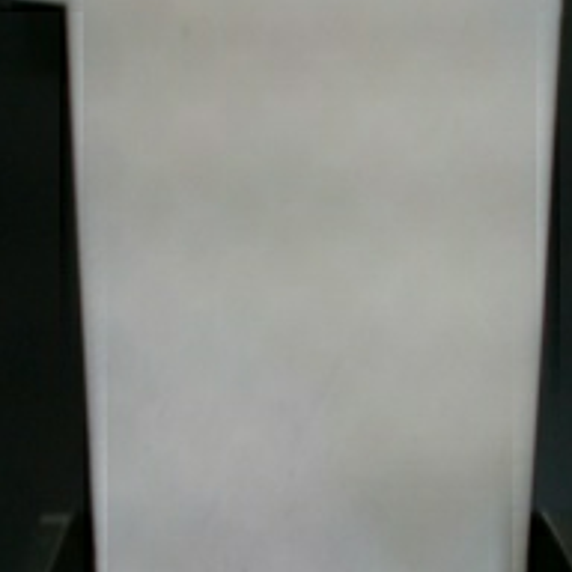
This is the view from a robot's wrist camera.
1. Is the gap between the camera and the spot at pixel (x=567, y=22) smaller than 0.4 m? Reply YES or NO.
YES.
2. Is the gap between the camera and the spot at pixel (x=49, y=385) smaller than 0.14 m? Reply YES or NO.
NO.
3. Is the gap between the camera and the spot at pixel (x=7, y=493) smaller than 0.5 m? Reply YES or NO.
YES.
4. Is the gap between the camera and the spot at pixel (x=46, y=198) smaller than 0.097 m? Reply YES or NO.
NO.
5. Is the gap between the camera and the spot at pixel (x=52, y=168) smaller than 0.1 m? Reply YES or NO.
NO.
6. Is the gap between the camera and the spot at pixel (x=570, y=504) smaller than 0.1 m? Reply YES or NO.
NO.
